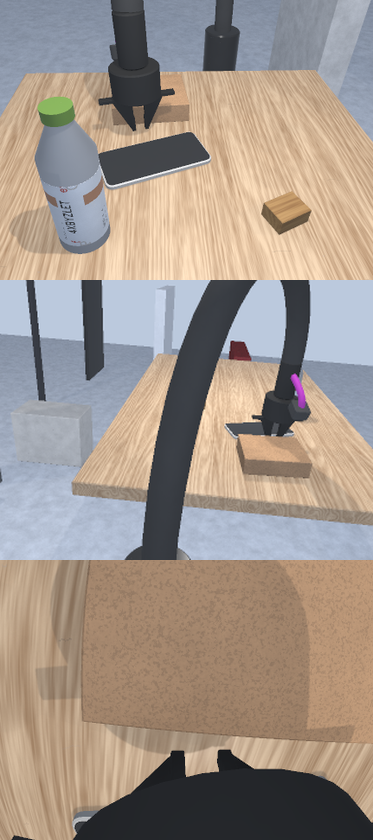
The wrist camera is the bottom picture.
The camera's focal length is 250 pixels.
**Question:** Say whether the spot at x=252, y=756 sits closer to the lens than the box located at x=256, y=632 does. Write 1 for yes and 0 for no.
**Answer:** 0

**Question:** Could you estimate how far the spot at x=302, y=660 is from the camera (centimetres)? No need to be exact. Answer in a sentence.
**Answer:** The camera is 7 cm from the spot at x=302, y=660.

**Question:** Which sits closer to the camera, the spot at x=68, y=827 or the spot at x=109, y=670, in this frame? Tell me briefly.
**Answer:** Going with the spot at x=109, y=670.

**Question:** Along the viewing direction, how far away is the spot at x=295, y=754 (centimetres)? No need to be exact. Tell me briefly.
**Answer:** Around 12 cm.

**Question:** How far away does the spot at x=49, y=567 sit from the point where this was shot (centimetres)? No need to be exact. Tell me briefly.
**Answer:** 8 cm.

